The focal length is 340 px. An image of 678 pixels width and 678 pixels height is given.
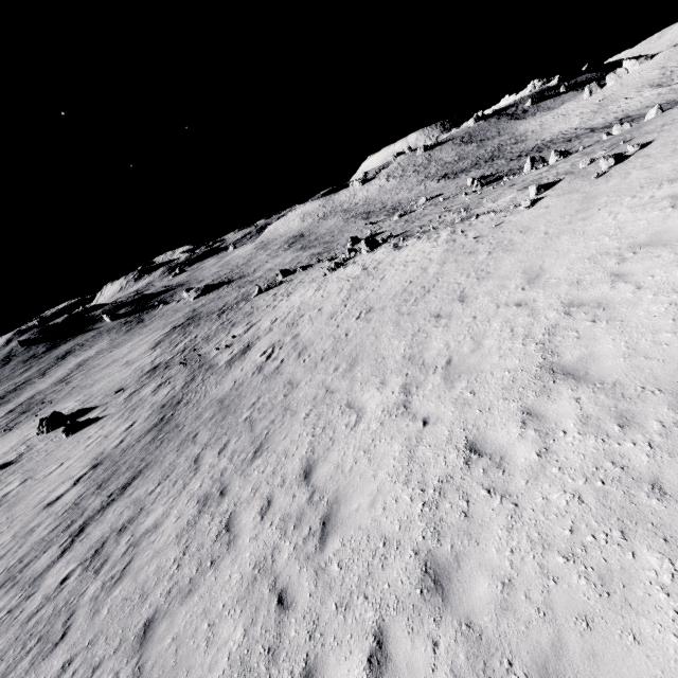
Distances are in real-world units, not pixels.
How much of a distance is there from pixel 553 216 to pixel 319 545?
12721 mm

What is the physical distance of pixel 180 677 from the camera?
5449mm

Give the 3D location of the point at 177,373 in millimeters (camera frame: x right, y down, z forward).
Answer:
(-11348, 2418, 23812)

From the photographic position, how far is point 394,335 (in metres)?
11.7

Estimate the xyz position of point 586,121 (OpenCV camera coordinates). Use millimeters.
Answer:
(43508, -38290, 59625)

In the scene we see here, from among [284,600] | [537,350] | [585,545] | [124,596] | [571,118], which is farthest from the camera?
[571,118]

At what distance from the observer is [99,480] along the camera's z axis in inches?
537

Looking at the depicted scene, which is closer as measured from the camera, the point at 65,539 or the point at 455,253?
the point at 65,539

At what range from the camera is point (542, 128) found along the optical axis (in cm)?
7362

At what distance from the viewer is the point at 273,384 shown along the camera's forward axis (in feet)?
45.3

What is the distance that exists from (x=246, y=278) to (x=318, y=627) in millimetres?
67102

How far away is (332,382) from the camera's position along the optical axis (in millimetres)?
11266

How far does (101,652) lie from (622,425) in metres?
10.1

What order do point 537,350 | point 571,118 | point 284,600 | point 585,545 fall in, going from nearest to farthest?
point 585,545
point 284,600
point 537,350
point 571,118

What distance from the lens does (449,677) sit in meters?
3.78

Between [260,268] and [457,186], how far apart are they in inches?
1595

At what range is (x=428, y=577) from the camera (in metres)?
4.73

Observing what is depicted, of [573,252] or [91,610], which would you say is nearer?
[91,610]

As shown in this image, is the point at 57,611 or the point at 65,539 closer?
the point at 57,611

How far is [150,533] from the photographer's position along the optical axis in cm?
916

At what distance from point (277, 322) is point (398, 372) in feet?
48.9

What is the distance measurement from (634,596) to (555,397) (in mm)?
3013

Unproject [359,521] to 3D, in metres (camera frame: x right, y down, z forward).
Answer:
(0.37, 3.31, 6.15)
